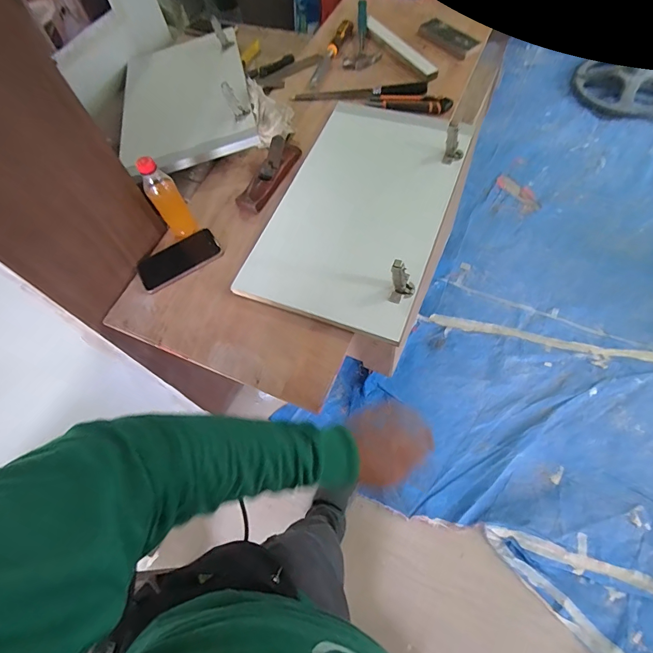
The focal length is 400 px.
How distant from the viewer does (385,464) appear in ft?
1.561

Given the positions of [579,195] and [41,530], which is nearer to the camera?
[41,530]

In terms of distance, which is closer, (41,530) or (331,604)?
(41,530)

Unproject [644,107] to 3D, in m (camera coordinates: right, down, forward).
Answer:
(1.542, -1.060, 1.898)

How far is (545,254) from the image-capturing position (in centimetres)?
159.6

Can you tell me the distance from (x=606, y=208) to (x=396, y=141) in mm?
1337

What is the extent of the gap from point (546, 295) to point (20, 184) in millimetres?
1593

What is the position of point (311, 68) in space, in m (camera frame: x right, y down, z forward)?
(-0.041, -0.680, 1.026)

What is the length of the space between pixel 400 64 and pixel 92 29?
31.81 inches

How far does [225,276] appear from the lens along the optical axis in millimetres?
769

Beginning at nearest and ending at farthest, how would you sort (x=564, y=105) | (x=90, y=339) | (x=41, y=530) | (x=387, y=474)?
(x=41, y=530)
(x=387, y=474)
(x=90, y=339)
(x=564, y=105)

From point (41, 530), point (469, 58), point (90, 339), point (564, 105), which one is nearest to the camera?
point (41, 530)

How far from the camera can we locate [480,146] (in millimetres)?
1923

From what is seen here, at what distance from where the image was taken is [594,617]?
3.482 feet

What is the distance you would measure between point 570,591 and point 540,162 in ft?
5.592

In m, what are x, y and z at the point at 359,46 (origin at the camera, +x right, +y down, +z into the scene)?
(0.089, -0.746, 1.040)

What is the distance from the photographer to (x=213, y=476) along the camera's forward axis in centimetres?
35.4

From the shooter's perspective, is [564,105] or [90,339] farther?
[564,105]

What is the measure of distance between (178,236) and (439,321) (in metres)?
1.014

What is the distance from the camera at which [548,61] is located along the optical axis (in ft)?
6.912

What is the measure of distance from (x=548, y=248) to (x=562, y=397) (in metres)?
0.630

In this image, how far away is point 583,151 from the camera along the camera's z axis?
6.050 ft

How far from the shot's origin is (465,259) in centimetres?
162.0
